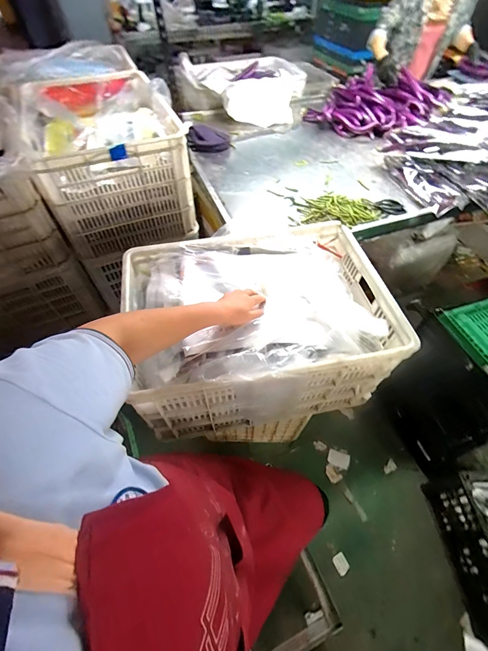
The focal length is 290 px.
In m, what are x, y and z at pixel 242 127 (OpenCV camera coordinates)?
(-0.009, -0.941, 1.397)

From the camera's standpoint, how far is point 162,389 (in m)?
0.534

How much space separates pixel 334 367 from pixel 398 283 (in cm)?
123.1

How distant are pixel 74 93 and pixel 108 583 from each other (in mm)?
1503

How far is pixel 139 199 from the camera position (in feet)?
2.927

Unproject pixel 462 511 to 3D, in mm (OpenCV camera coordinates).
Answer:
(779, 663, 1047)

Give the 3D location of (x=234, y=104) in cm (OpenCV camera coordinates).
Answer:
(-4.4, -99.2, 131.9)

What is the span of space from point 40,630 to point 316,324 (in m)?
0.577

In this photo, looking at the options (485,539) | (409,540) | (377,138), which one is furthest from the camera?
(377,138)

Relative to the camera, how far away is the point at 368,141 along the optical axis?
126.1 cm

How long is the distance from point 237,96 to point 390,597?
81.74 inches

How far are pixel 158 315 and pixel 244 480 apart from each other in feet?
1.172

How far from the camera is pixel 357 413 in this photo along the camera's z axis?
1.400 m

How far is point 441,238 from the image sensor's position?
1.470 meters

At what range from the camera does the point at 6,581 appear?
148 millimetres

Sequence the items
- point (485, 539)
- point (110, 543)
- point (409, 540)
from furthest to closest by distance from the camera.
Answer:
point (409, 540)
point (485, 539)
point (110, 543)

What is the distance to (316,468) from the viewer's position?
1.316m

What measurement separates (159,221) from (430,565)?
1.575m

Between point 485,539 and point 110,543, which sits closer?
point 110,543

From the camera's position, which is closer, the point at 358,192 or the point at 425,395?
the point at 358,192

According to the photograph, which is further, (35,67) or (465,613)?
(35,67)

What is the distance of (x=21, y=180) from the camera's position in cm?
73.8

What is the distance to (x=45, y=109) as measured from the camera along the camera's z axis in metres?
1.049
